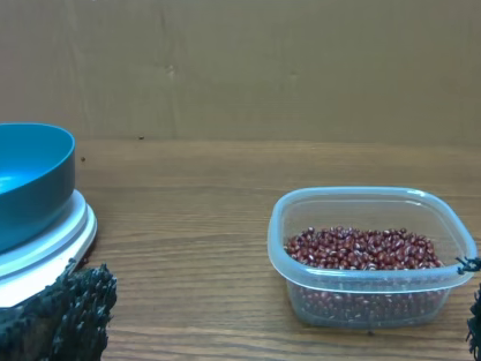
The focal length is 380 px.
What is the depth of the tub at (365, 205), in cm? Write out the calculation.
True size ≈ 12.1 cm
Opposite edges: (373, 187), (373, 328)
Size in the image = 328 − 187 = 141 px
Distance = focal length × true size / size in the image = 380 × 12.1 / 141 = 32.6 cm
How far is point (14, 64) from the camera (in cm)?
57.4
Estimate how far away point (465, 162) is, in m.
0.58
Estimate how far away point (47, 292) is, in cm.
7.5
